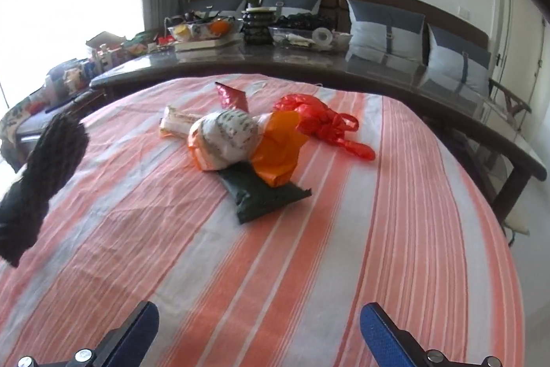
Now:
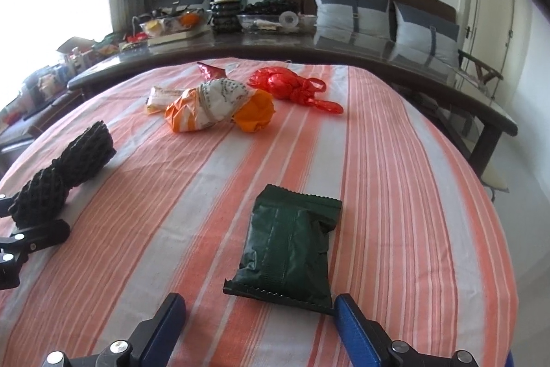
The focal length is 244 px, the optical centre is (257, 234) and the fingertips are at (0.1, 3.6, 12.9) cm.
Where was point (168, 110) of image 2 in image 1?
[180, 140]
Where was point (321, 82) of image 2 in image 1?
[353, 119]
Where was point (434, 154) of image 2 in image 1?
[467, 217]
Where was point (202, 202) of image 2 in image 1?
[203, 268]
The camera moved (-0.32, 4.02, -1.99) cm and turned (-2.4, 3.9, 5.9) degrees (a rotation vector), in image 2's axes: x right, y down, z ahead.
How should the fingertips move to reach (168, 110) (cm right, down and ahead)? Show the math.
In image 1: (180, 140)
Lens distortion: too large to triangulate
Depth ≈ 20.9 cm
Right of the camera ≈ -8.9 cm
Down from the camera ≈ -12.5 cm
Offset = (right, down, depth) - fingertips = (-8.9, -12.5, 20.9) - (0.1, 3.6, 12.9) = (-9.0, -16.1, 8.0) cm
If I closed now, would that point be between the fingertips? no
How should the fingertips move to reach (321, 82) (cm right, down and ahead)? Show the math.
In image 1: (353, 119)
Lens distortion: too large to triangulate
Depth ≈ 23.3 cm
Right of the camera ≈ 7.3 cm
Down from the camera ≈ -17.4 cm
Offset = (right, down, depth) - fingertips = (7.3, -17.4, 23.3) - (0.1, 3.6, 12.9) = (7.2, -21.0, 10.4) cm
If I closed now, would that point be between the fingertips? no
